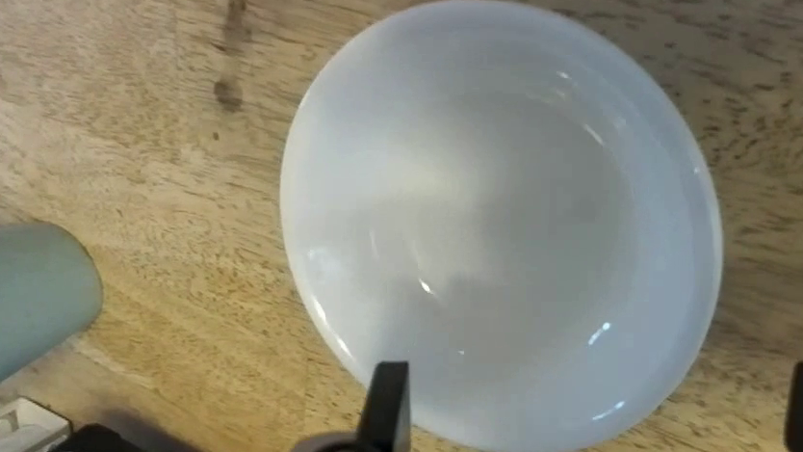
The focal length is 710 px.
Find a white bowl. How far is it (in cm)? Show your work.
Pixel: (500, 218)
Opposite edges: (315, 81), (689, 367)
Size in the image = sqrt((689 - 315)^2 + (367 - 81)^2) = 471 px
Physical size ≈ 14.3 cm
Distance from the camera = focal length * physical size / size in the image = 710 * 14.3 / 471 = 21.6 cm
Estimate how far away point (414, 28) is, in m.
0.197
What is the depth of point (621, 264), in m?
0.223
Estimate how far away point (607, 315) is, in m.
0.231
